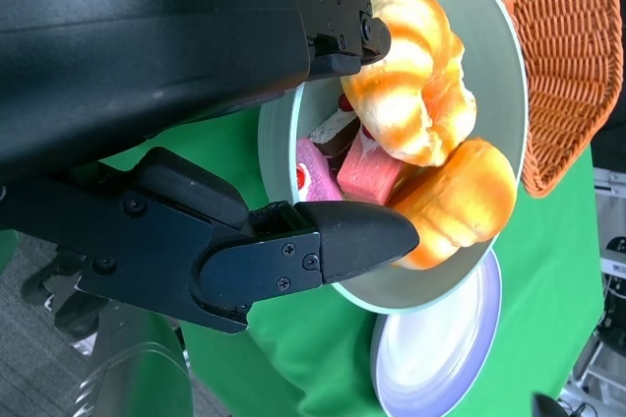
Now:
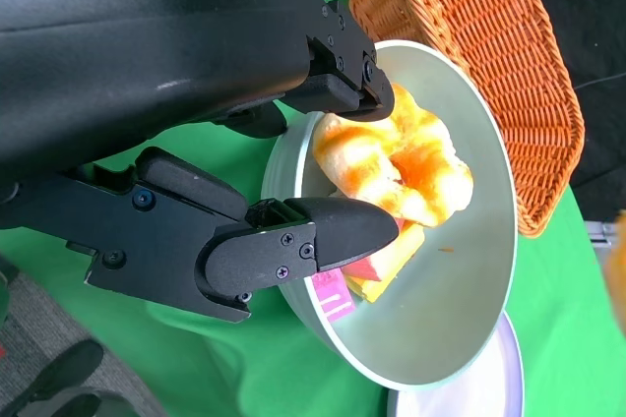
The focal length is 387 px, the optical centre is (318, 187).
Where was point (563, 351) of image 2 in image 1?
[540, 292]
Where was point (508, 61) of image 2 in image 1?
[559, 1]
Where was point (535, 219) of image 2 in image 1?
[545, 180]
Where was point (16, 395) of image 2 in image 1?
[41, 267]
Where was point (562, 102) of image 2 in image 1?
[605, 56]
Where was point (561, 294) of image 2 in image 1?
[552, 242]
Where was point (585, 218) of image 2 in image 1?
[595, 165]
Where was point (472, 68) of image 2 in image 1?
[517, 4]
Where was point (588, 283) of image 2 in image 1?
[580, 233]
